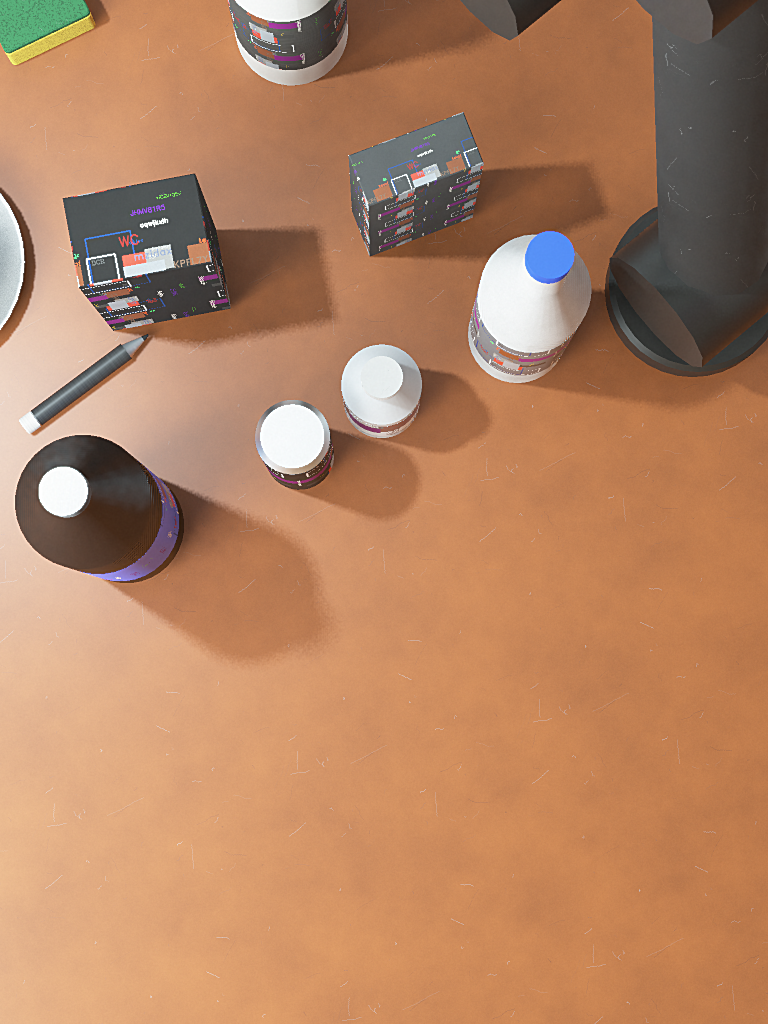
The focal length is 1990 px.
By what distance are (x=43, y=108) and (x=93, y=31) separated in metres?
0.072

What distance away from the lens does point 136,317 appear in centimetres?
150.7

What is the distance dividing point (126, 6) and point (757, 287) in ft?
1.795

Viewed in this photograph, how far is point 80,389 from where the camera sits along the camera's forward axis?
1.526 m

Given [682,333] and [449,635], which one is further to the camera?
[449,635]

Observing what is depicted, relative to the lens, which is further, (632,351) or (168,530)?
(632,351)

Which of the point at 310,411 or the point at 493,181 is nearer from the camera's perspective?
the point at 310,411

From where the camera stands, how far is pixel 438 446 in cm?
153.7

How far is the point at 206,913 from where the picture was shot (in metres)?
1.510

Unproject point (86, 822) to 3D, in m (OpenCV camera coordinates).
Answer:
(-0.226, 0.236, 1.515)

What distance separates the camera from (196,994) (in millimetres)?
1505

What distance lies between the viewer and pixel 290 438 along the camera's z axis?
1.402 m

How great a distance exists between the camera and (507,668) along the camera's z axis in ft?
5.001

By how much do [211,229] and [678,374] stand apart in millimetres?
374

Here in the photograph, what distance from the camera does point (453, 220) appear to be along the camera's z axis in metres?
1.533

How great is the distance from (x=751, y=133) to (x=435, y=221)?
0.404 m

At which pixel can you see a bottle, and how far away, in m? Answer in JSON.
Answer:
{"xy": [528, 306], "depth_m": 1.317}

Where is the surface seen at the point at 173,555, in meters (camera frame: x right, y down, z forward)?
(-0.160, 0.033, 1.517)
